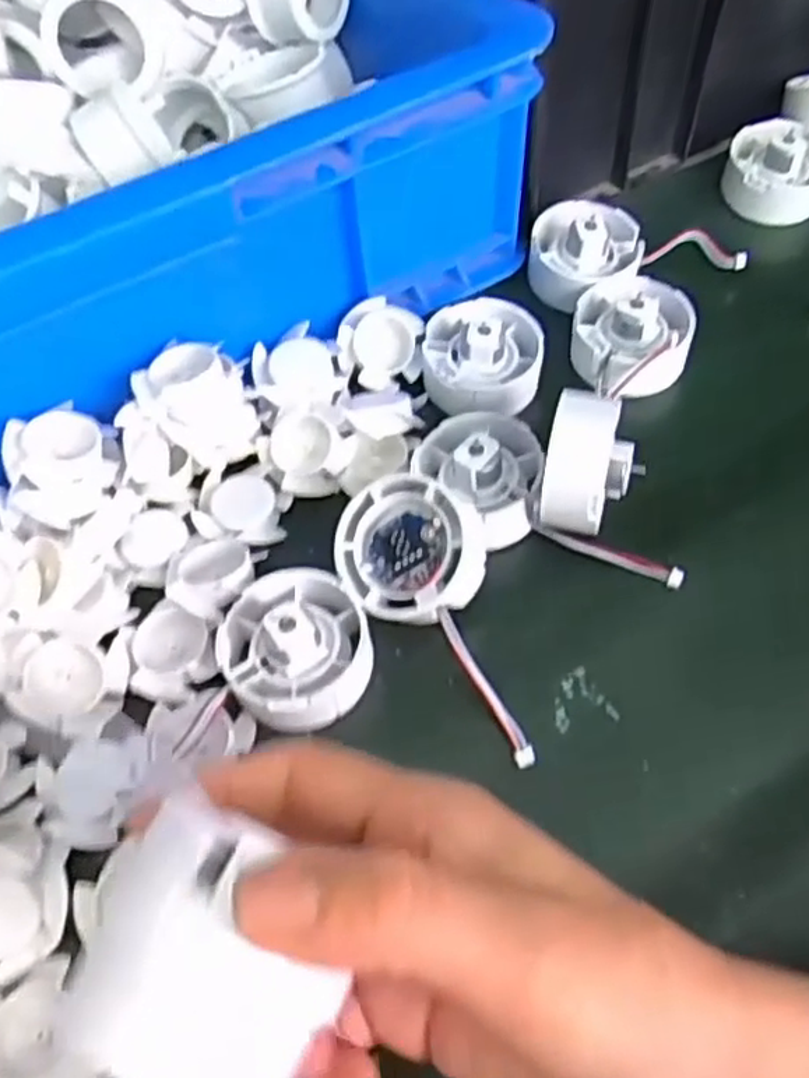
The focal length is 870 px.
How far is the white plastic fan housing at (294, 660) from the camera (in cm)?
32.1
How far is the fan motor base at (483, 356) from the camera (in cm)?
40.2
